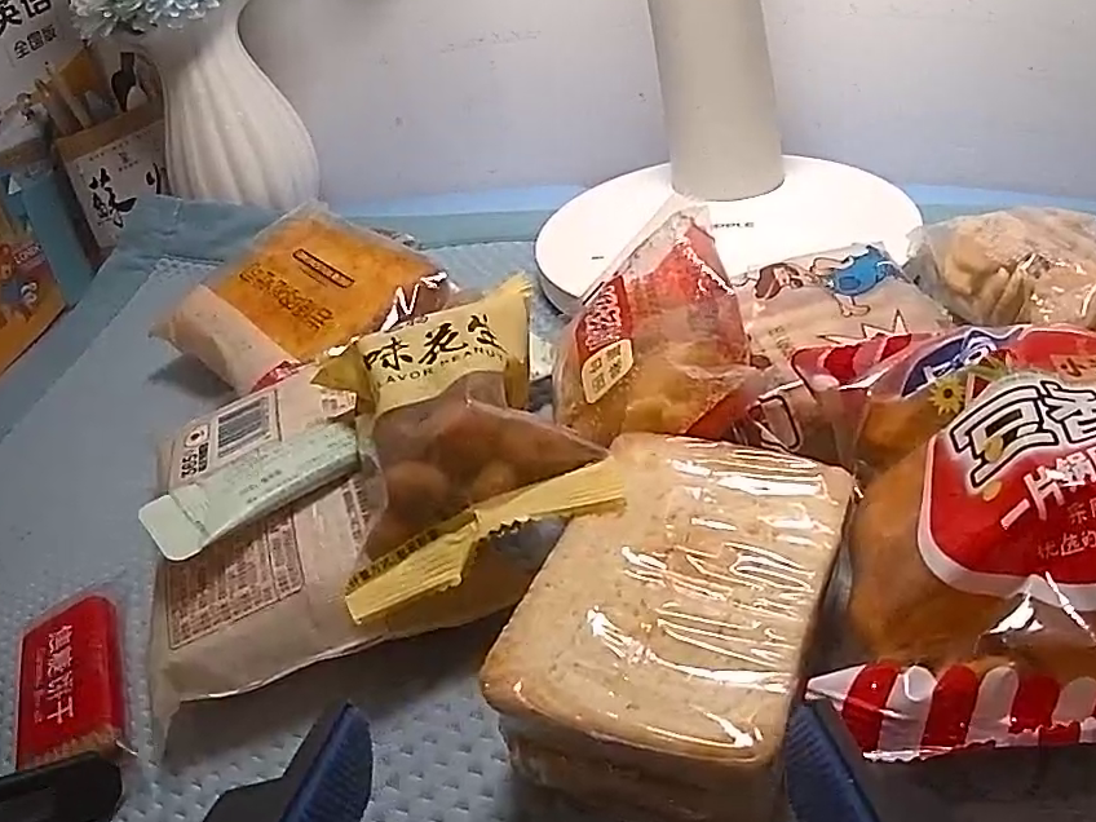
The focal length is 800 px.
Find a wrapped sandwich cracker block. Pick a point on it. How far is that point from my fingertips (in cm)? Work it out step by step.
Where the fingertips would meet: at (580, 728), depth: about 12.9 cm
Wrapped sandwich cracker block: at (664, 621), depth: about 13.9 cm
Ahead = object depth - fingertip depth = 13.9 - 12.9 = 1.0 cm
Right of the fingertips: about 1.5 cm
Down from the fingertips: about -1.7 cm
Distance = sqrt(ahead^2 + right^2 + down^2) = sqrt(1.0^2 + 1.5^2 + (-1.7)^2) = 2.5 cm
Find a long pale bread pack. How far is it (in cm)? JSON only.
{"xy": [244, 556], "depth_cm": 18.8}
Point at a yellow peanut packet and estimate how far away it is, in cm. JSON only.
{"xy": [464, 453], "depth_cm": 17.0}
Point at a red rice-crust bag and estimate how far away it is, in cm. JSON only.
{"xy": [1078, 530], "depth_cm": 11.1}
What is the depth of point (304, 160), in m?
0.424
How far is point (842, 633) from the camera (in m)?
0.143
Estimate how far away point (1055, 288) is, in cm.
19.9
